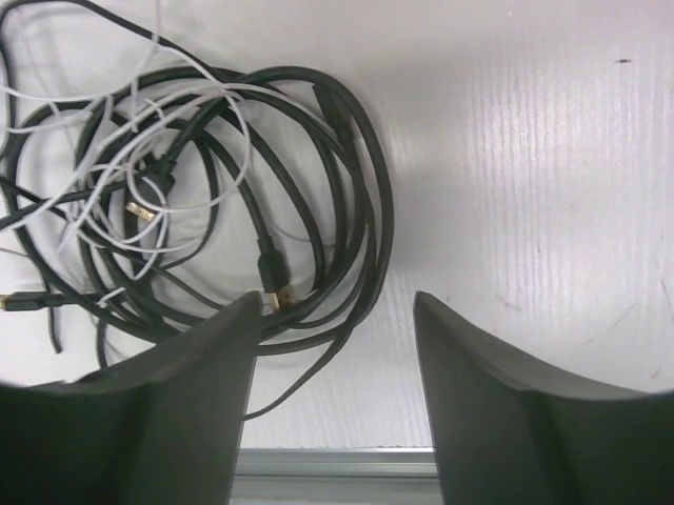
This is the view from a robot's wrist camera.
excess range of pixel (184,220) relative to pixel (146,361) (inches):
5.3
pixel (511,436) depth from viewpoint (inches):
2.6
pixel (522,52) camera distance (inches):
6.6
